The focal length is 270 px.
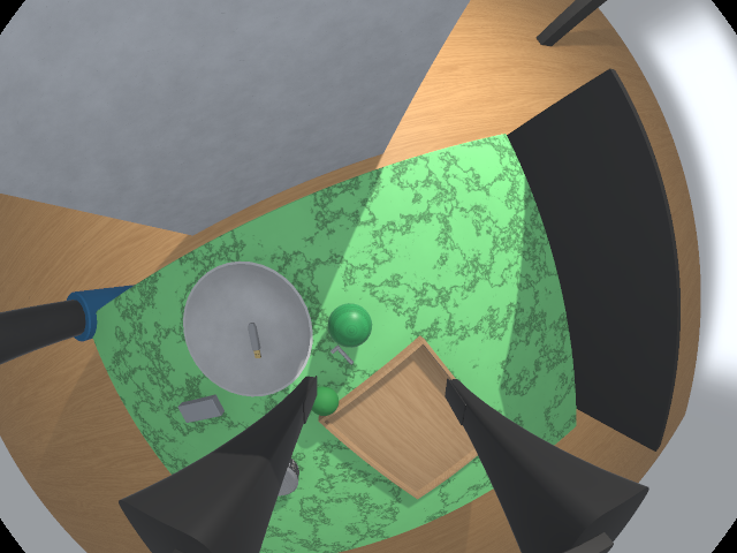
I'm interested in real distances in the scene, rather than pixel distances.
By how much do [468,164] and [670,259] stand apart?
358mm

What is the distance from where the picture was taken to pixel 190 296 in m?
0.287

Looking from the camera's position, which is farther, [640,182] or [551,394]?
[551,394]

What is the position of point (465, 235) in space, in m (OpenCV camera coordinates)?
(0.147, -0.062, 0.394)

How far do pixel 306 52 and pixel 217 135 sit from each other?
0.251 meters

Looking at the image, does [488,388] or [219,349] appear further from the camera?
[488,388]

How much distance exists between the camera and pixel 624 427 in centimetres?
35.0

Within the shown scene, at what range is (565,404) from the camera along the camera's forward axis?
1.476ft

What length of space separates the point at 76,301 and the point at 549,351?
0.871 metres

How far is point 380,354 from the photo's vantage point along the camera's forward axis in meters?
0.382

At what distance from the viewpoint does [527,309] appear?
41.8cm

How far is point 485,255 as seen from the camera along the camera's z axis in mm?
400

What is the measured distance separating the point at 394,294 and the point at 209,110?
1.471ft

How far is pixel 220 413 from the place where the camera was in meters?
0.335

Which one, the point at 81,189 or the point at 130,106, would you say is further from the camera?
the point at 81,189

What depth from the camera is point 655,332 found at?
0.266 m

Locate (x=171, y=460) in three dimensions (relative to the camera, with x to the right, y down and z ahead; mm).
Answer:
(-367, 342, 334)
